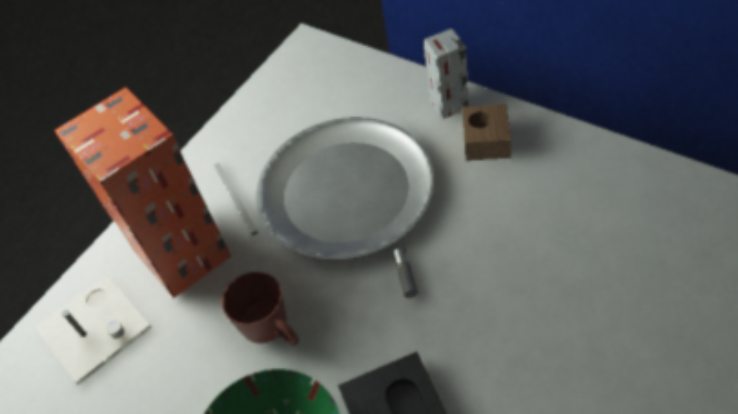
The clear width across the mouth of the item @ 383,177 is 24.0 centimetres.
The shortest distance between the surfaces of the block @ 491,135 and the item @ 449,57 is 2.5 centimetres.
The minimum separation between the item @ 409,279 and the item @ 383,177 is 1.0 centimetres.
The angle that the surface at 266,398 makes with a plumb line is 34°.
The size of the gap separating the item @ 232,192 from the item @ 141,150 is 4.0 centimetres.
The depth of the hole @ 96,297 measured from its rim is 0.6 centimetres.
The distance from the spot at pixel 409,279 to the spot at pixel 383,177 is 18.2 centimetres.
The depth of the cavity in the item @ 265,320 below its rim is 5.8 centimetres.
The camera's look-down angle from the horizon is 53°.
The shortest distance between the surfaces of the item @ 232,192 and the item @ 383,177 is 1.5 centimetres.
